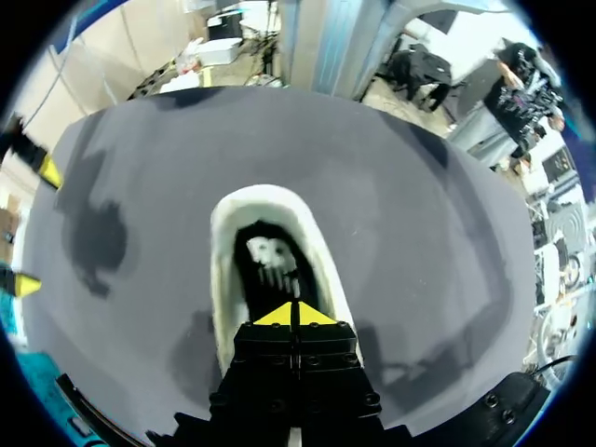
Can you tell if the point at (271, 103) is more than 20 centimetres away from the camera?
Yes

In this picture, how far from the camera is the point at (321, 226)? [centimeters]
20.8 centimetres

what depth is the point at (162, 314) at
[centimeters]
16.2 centimetres

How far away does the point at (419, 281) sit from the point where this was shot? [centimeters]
20.0 centimetres

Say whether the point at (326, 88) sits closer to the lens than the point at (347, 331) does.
No

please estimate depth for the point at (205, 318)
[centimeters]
16.8 centimetres

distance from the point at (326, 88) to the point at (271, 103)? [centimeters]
37.9 centimetres

